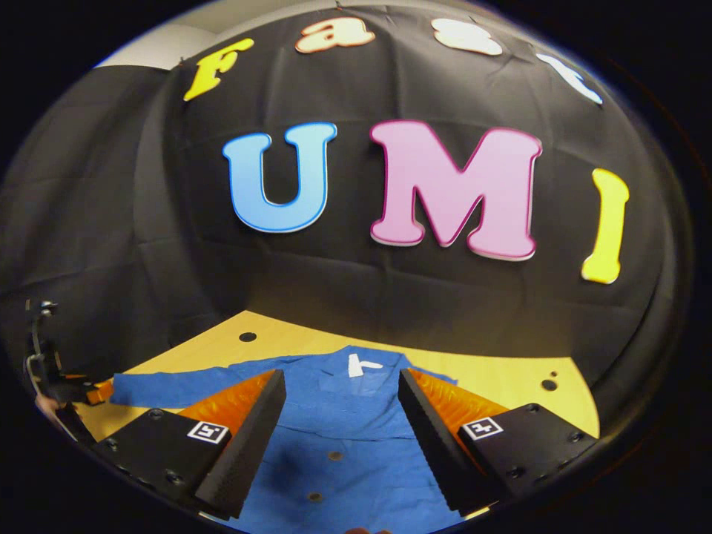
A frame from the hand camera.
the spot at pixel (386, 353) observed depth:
59.5 centimetres
